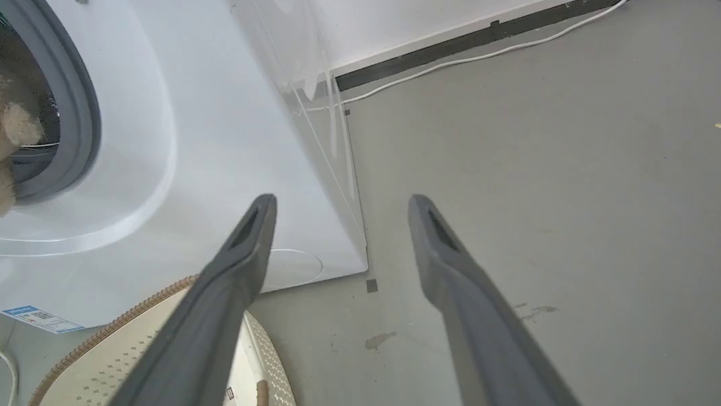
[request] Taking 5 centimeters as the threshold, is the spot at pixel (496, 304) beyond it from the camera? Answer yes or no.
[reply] yes
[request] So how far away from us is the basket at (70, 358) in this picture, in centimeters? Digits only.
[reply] 38.9
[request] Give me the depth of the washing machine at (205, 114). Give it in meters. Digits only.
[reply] 0.260
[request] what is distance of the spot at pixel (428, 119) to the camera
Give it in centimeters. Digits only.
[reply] 71.6
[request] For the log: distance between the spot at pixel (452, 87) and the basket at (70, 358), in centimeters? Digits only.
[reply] 82.4
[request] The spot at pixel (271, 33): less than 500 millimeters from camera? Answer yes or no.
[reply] yes
